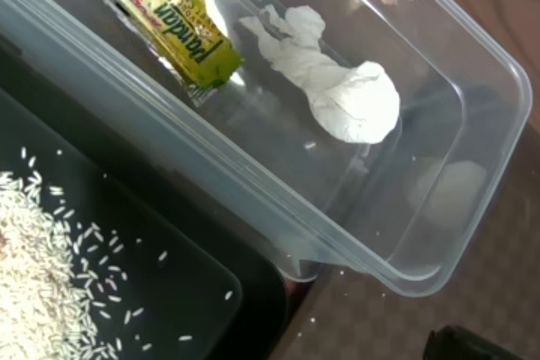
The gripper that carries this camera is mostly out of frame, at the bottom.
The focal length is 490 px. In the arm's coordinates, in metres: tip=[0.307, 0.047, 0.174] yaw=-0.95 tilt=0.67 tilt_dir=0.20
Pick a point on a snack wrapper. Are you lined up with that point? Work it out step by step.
Snack wrapper: at (146, 2)
Going straight down, the gripper lands at: (95, 289)
Offset right in the picture ≈ 0.020 m
Offset up in the picture ≈ 0.162 m
Picture right, in the arm's axes = (cos(yaw), sin(yaw)) = (cos(-0.95), sin(-0.95)) = (0.582, -0.813)
Picture up, in the arm's axes = (-sin(yaw), cos(yaw)) = (0.813, 0.582)
Move = offset right * picture right + offset up * picture up = 0.020 * (0.582, -0.813) + 0.162 * (0.813, 0.582) = (0.143, 0.078) m
New position = tip + move = (0.307, 0.047) + (0.143, 0.078) = (0.450, 0.125) m
Length of the move = sqrt(0.143^2 + 0.078^2) = 0.163 m
Lined up (within 0.02 m)? 0.163 >= 0.02, so no
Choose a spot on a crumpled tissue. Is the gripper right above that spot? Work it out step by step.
Crumpled tissue: at (333, 83)
Going straight down, the gripper lands at: (95, 289)
Offset right in the picture ≈ 0.127 m
Offset up in the picture ≈ 0.119 m
Picture right, in the arm's axes = (cos(yaw), sin(yaw)) = (cos(-0.95), sin(-0.95)) = (0.582, -0.813)
Picture up, in the arm's axes = (-sin(yaw), cos(yaw)) = (0.813, 0.582)
Move = offset right * picture right + offset up * picture up = 0.127 * (0.582, -0.813) + 0.119 * (0.813, 0.582) = (0.171, -0.034) m
New position = tip + move = (0.307, 0.047) + (0.171, -0.034) = (0.478, 0.013) m
Length of the move = sqrt(0.171^2 + (-0.034)^2) = 0.174 m
Lined up (within 0.02 m)? 0.174 >= 0.02, so no
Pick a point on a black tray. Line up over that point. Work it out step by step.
Black tray: at (167, 347)
Going straight down, the gripper lands at: (95, 289)
Offset right in the picture ≈ 0.041 m
Offset up in the picture ≈ -0.033 m
Picture right, in the arm's axes = (cos(yaw), sin(yaw)) = (cos(-0.95), sin(-0.95)) = (0.582, -0.813)
Picture up, in the arm's axes = (-sin(yaw), cos(yaw)) = (0.813, 0.582)
Move = offset right * picture right + offset up * picture up = 0.041 * (0.582, -0.813) + (-0.033) * (0.813, 0.582) = (-0.003, -0.053) m
New position = tip + move = (0.307, 0.047) + (-0.003, -0.053) = (0.304, -0.006) m
Length of the move = sqrt((-0.003)^2 + (-0.053)^2) = 0.053 m
Lined up before the move (within 0.02 m)? 0.053 >= 0.02, so no
